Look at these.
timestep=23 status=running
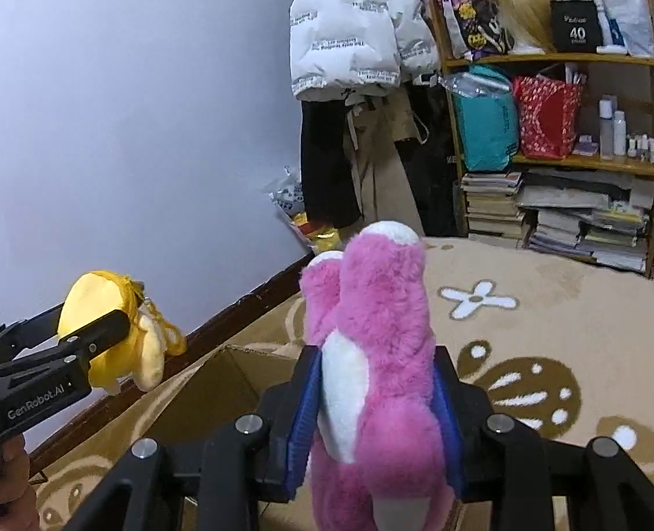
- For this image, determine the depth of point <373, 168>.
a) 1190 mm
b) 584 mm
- a
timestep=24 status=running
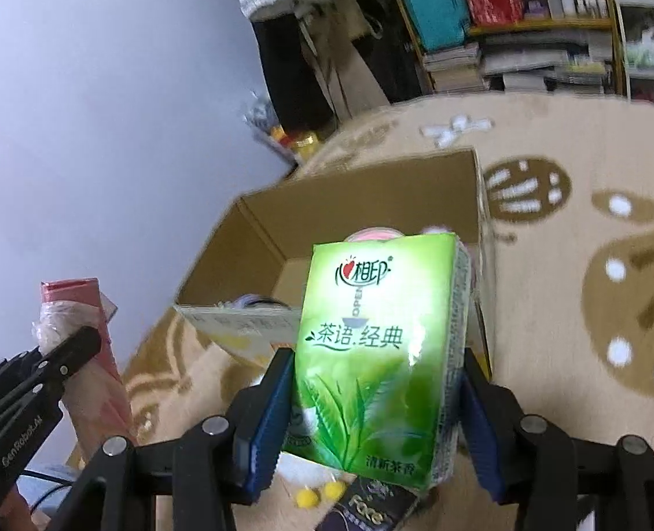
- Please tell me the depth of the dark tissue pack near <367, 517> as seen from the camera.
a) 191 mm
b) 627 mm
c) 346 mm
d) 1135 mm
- a
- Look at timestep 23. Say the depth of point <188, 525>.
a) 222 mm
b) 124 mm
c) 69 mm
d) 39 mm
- a
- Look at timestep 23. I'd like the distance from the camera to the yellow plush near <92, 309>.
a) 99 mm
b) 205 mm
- b
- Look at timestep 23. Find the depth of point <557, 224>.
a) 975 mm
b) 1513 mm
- a
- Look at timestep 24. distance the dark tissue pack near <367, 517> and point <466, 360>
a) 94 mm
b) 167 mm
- b
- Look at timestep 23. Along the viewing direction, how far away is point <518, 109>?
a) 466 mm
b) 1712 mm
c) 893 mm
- c
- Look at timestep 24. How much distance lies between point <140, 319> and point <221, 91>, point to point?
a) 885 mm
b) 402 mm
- a
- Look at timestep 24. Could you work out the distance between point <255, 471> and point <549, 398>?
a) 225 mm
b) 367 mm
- a
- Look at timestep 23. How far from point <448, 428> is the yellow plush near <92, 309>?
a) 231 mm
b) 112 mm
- a
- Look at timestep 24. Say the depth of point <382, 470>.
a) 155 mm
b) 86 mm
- b
